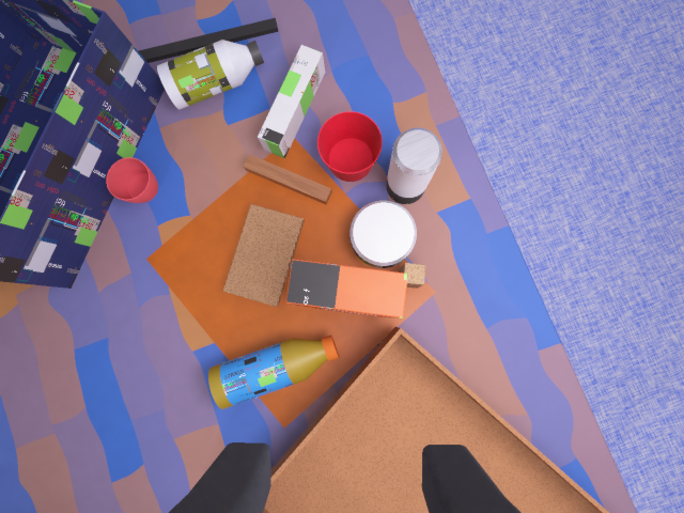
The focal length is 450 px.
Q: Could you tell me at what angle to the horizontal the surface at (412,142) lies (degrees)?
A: 0
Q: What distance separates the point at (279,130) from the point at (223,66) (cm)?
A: 11.4
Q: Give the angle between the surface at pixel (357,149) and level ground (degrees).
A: 0
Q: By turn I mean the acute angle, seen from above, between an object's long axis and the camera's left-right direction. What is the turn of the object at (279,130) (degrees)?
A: 66
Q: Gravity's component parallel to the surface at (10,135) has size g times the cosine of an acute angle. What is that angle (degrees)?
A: 90
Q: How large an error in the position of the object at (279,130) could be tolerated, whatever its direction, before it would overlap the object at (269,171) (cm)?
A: 1.7
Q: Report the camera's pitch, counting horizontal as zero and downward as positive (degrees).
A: 82
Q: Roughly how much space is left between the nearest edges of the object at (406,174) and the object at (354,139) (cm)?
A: 1.6
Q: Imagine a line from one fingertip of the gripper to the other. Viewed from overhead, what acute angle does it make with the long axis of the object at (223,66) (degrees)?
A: 22
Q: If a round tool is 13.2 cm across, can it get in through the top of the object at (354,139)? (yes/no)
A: No
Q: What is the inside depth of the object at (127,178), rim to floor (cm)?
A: 4.0
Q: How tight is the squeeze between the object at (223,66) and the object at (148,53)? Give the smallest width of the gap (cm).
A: 2.5
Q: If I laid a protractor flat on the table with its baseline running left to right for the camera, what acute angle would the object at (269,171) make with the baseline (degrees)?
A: 24
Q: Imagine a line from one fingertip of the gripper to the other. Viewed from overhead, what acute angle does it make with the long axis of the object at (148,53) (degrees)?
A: 14
